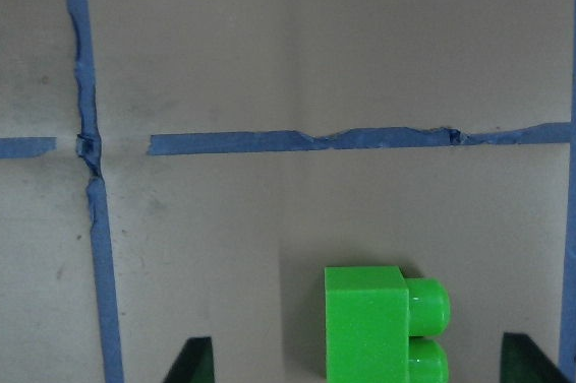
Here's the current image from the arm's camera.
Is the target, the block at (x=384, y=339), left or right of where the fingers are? Hmm, right.
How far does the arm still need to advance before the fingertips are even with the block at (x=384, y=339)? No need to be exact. Something like 5 cm.
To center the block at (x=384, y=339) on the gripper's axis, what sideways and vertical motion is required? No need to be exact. You'd move 2 cm to the right and 2 cm down.
